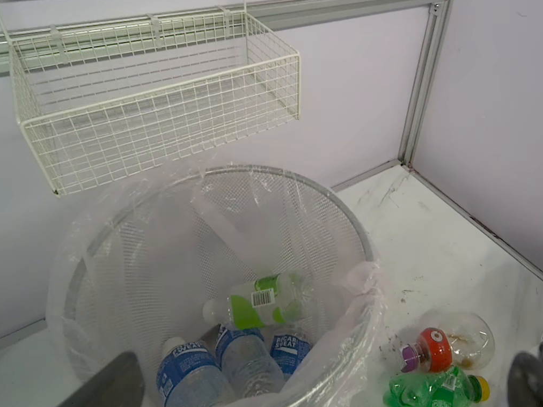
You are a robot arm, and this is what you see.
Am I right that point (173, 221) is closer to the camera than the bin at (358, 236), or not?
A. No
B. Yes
A
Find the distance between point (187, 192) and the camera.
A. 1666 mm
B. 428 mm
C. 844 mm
B
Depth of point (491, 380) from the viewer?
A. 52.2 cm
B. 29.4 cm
A
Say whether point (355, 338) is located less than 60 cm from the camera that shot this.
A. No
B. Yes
B
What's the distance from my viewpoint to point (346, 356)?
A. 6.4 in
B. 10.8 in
B
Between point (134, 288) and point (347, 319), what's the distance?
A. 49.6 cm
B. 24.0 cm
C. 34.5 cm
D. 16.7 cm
B
